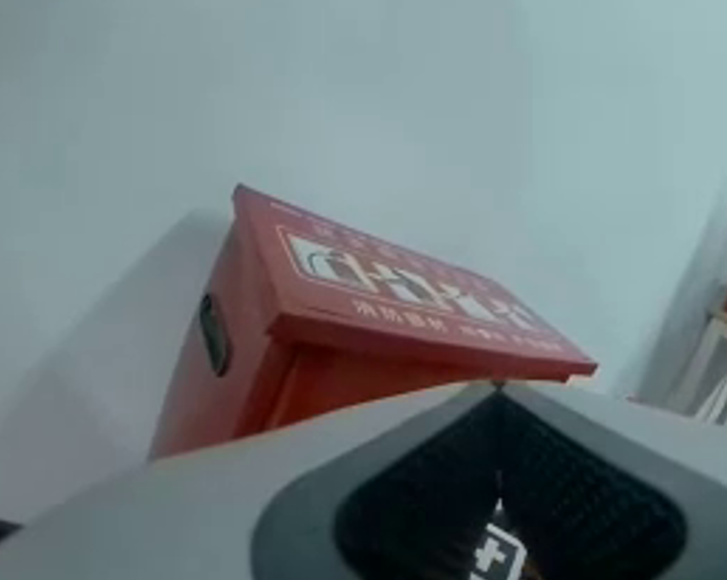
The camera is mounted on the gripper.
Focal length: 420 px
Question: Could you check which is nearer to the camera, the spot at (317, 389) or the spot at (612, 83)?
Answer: spot at (317, 389)

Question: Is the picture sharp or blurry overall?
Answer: Blurry

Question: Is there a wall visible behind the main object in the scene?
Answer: Yes, a pale wall.

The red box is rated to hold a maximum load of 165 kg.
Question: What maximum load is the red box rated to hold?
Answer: 165 kg

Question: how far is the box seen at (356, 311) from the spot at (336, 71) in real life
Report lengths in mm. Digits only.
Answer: 232

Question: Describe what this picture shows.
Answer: A red box with a printed lid stands against a pale wall, seen from a low, tilted angle behind a grey and black object in the foreground.

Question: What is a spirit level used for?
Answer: A spirit level is used to check whether a surface is perfectly horizontal or vertical.

